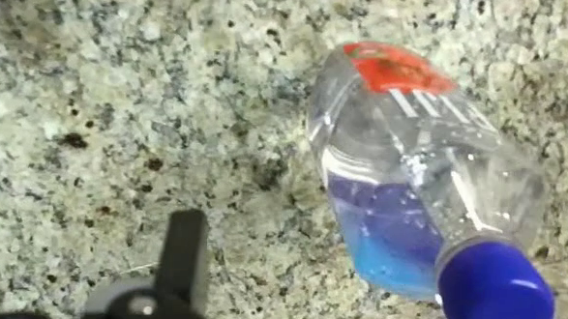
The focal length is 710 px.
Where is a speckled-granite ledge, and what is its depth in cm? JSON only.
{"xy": [31, 58], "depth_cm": 33.8}
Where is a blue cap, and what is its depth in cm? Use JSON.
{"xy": [495, 295], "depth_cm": 20.2}
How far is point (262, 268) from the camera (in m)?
0.406
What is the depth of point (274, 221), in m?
0.393
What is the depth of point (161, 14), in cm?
33.5
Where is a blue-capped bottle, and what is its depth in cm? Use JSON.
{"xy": [435, 188], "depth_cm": 24.2}
